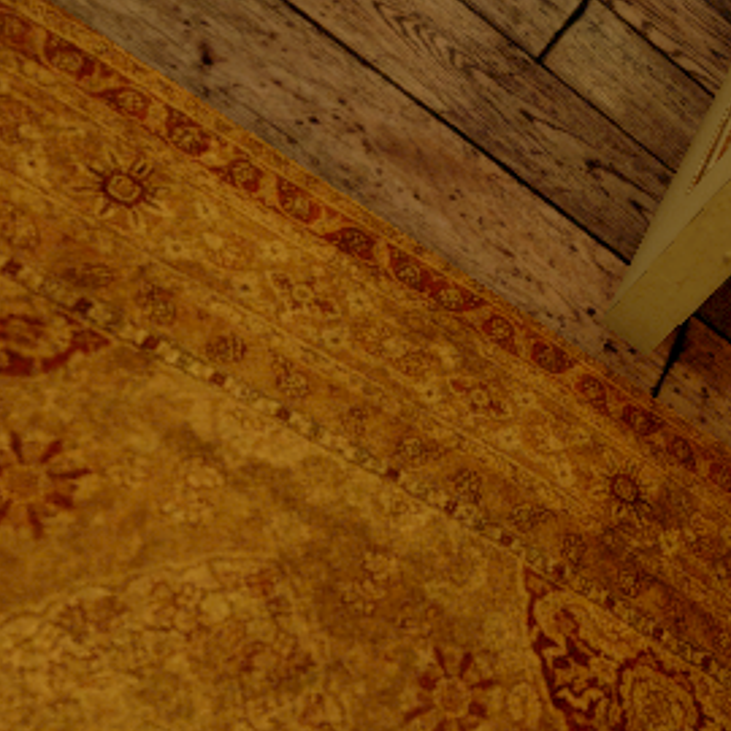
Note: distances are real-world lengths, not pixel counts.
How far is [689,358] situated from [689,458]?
0.17 m

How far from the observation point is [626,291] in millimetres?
998

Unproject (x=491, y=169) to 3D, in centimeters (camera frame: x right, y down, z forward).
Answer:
(17, -24, 116)

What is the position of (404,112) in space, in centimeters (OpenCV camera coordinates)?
(6, -30, 116)

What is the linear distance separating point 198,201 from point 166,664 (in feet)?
1.53

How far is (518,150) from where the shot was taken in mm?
1196

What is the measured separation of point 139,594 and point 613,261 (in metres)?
0.74

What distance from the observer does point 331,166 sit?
1.07 metres

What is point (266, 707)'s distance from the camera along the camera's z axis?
27.4 inches

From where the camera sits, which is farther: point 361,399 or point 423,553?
point 361,399

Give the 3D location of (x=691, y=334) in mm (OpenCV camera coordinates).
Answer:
(440, -43, 1125)

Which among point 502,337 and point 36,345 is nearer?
point 36,345

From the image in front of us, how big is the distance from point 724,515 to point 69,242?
2.40 ft

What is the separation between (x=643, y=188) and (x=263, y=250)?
599mm

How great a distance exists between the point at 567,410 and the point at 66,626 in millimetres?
545

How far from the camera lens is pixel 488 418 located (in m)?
0.92

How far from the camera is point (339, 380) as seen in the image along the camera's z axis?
0.89 meters

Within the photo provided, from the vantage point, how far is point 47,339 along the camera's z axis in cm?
82

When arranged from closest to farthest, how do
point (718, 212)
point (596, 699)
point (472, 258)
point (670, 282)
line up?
point (596, 699) < point (718, 212) < point (670, 282) < point (472, 258)

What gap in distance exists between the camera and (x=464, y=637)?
30.5 inches

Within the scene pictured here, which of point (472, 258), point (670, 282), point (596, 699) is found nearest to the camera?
point (596, 699)

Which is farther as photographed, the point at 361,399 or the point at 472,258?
the point at 472,258

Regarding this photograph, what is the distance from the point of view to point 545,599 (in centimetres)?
82
